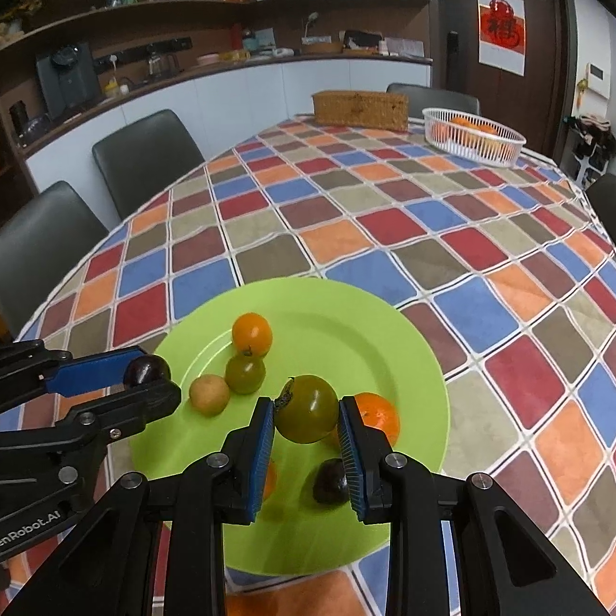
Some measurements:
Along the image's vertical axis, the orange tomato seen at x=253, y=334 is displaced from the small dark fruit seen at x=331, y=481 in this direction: up.
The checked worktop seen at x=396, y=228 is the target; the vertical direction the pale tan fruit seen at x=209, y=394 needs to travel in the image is up.
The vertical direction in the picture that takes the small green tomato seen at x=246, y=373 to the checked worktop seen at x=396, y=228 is up.
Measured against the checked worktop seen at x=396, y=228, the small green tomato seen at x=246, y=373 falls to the left in the image.
